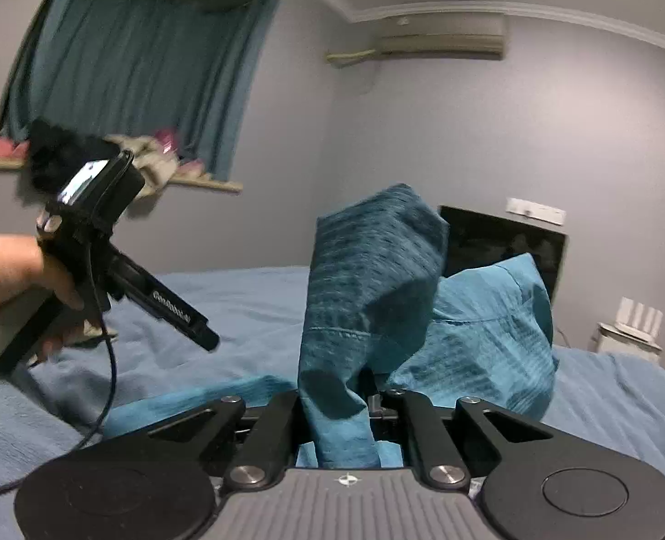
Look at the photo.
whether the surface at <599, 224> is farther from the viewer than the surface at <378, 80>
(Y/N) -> N.
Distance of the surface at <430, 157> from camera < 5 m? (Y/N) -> Y.
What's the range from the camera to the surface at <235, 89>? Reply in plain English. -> It's about 1.95 m away.
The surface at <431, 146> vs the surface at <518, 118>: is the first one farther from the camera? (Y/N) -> Y.
